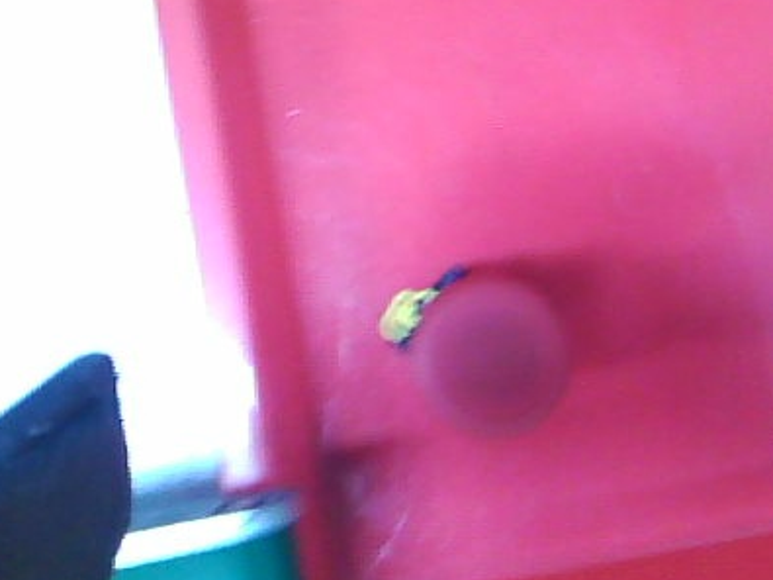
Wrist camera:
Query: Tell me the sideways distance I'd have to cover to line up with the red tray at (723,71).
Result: Laterally, the red tray lies away from the gripper tips by 9.0 cm to the right.
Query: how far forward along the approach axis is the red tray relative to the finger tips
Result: The axial distance from the jaws to the red tray is 21.1 cm.
